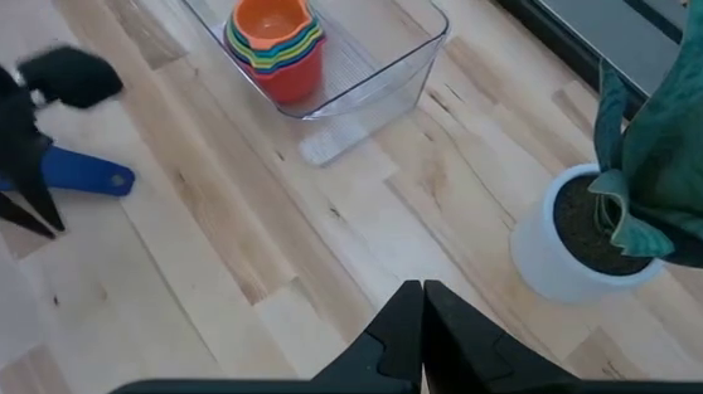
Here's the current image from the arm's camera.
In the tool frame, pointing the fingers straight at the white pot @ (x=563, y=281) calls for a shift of 12 cm right and 9 cm down.
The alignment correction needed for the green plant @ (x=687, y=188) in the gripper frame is 14 cm right and 0 cm up.
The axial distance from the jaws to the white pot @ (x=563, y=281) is 18 cm.
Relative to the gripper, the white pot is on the right.
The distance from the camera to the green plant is 20 cm.
